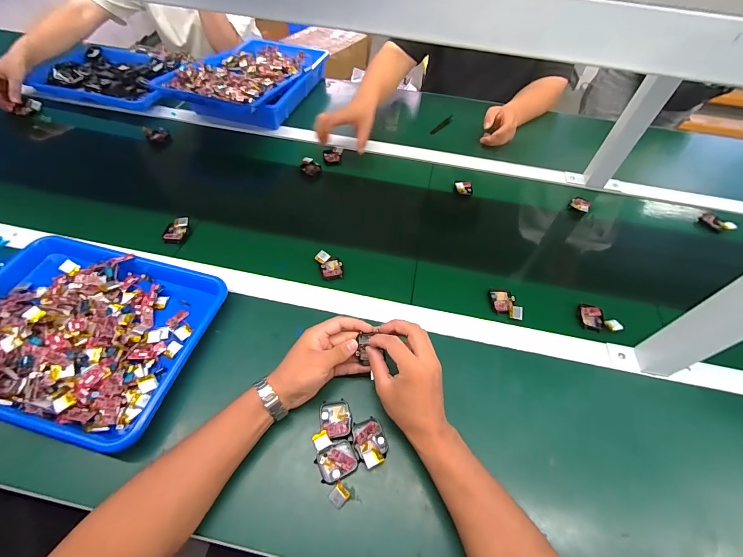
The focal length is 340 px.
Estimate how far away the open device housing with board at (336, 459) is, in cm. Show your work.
Opposite edges: (319, 471), (354, 451)
Real size ≈ 4.9 cm
Size in the image = √((354 - 319)² + (471 - 451)²) = 40 px
Depth = focal length × real size / size in the image = 340 × 4.9 / 40 = 41.7 cm
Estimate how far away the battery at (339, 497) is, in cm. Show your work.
Opposite edges: (348, 488), (333, 504)
Real size ≈ 2.5 cm
Size in the image = √((348 - 333)² + (504 - 488)²) = 22 px
Depth = focal length × real size / size in the image = 340 × 2.5 / 22 = 38.6 cm
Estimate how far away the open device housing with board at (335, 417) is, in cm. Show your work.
Opposite edges: (335, 401), (335, 439)
Real size ≈ 4.9 cm
Size in the image = 439 - 401 = 38 px
Depth = focal length × real size / size in the image = 340 × 4.9 / 38 = 43.8 cm
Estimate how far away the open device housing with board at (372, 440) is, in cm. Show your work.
Opposite edges: (360, 422), (381, 463)
Real size ≈ 5.7 cm
Size in the image = √((381 - 360)² + (463 - 422)²) = 46 px
Depth = focal length × real size / size in the image = 340 × 5.7 / 46 = 42.1 cm
